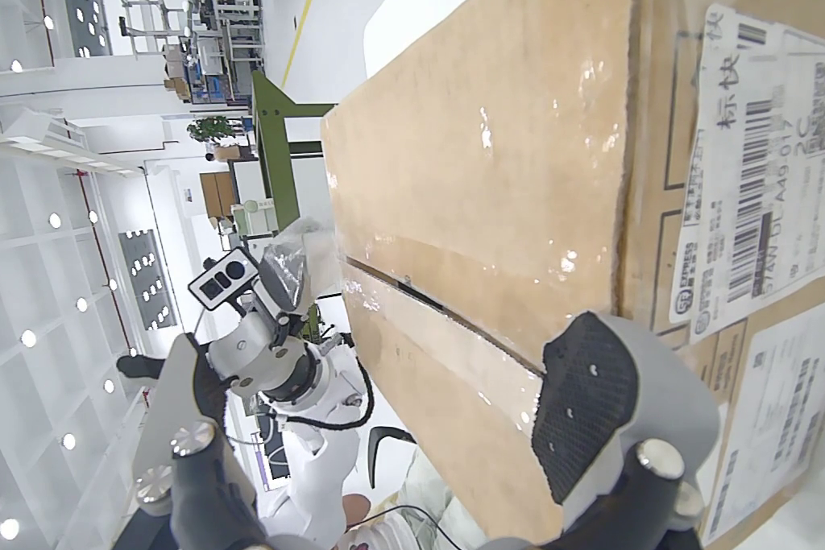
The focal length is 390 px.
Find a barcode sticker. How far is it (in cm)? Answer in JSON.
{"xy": [792, 114], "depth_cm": 9.5}
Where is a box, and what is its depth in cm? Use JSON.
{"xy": [527, 170], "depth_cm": 10.7}
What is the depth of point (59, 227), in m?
5.560
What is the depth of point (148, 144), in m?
5.967
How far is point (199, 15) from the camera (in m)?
4.452
